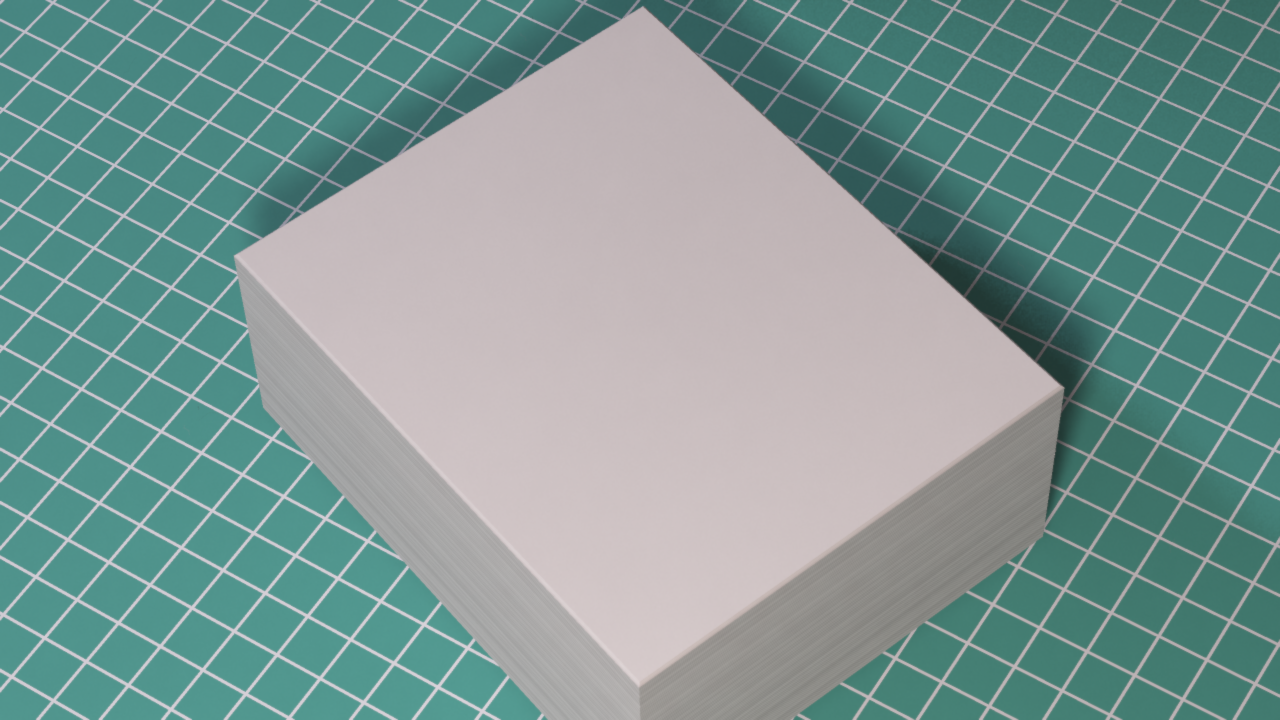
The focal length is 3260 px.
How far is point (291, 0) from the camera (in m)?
0.961
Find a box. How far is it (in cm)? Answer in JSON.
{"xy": [649, 392], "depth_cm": 79.1}
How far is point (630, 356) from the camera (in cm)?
79.8
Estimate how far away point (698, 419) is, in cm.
78.6
